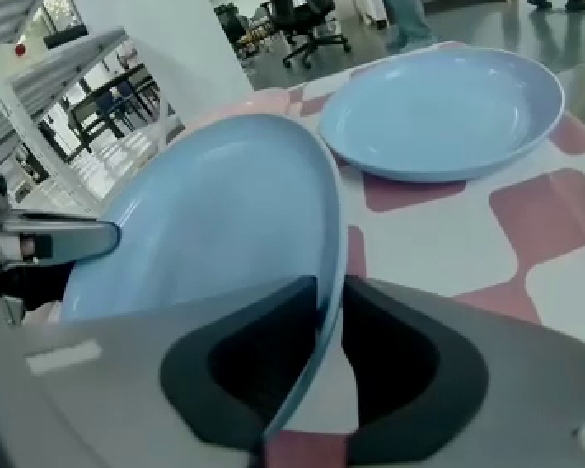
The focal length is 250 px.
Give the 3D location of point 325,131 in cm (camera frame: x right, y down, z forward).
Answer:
(3.1, -10.1, 23.0)

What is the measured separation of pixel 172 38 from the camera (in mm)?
593

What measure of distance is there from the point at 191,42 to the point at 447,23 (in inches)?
78.98

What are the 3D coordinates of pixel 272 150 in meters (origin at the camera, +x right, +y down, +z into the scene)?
(-0.014, -0.052, 0.153)

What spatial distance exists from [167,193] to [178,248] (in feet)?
0.140

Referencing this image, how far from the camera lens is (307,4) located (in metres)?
1.318

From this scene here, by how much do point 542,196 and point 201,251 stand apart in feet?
0.782

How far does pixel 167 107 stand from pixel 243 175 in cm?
88.1

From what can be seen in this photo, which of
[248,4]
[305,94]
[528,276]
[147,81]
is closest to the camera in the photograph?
[528,276]

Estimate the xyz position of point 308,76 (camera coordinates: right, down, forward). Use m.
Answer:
(0.095, -1.162, 1.602)

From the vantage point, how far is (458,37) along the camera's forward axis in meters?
1.082

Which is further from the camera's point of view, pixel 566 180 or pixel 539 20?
pixel 539 20

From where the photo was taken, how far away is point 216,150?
0.581 ft

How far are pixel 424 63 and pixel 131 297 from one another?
406 millimetres

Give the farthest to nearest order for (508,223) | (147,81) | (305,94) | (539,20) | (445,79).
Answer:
1. (147,81)
2. (539,20)
3. (305,94)
4. (445,79)
5. (508,223)

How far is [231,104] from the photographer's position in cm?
44.3

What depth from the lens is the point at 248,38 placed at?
162.26 inches

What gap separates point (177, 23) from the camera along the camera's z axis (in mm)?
572

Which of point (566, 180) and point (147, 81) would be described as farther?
point (147, 81)

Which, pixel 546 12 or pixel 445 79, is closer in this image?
pixel 445 79

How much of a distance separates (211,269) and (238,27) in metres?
5.706

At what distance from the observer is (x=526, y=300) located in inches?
4.15

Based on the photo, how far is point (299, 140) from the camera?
0.457 feet
